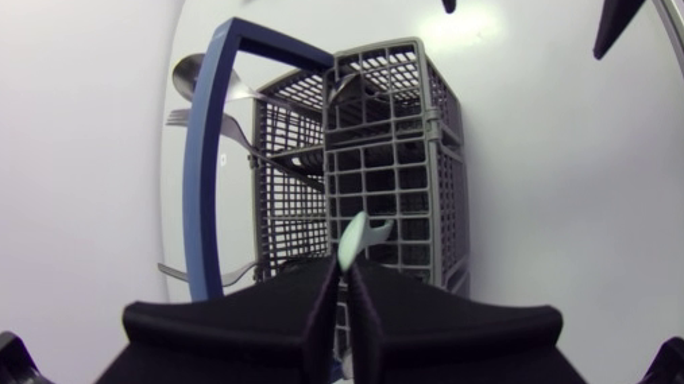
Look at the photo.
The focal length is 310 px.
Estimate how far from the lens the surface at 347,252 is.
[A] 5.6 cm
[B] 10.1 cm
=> B
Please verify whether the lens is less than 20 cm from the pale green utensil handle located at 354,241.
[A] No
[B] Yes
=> B
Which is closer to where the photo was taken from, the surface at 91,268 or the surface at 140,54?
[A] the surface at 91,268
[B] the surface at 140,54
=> A
